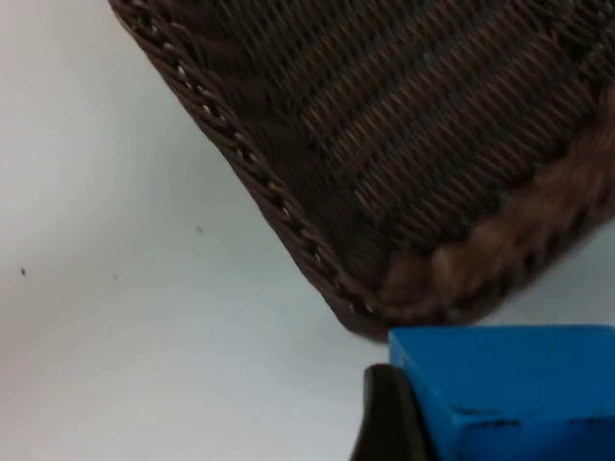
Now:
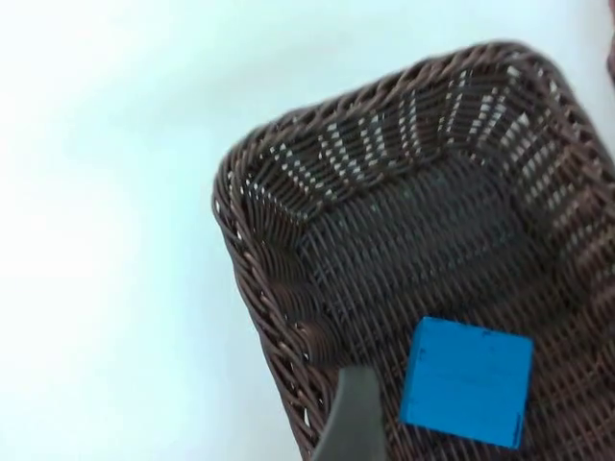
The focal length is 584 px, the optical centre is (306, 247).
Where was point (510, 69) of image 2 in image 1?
out of view
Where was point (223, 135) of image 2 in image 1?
out of view
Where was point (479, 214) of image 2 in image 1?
out of view
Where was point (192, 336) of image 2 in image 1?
[72, 80]
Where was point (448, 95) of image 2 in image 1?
out of view
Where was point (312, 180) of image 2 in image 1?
out of view
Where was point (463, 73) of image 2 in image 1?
out of view
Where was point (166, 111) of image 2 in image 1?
out of view
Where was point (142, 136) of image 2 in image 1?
out of view
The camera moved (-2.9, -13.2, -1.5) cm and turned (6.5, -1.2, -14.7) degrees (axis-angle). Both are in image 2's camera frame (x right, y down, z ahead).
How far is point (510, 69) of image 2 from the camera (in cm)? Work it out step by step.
In image 1: out of view, so can't triangulate
Depth ~ 31.1 cm
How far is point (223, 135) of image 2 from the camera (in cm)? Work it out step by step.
In image 1: out of view, so can't triangulate
Depth ~ 37.8 cm
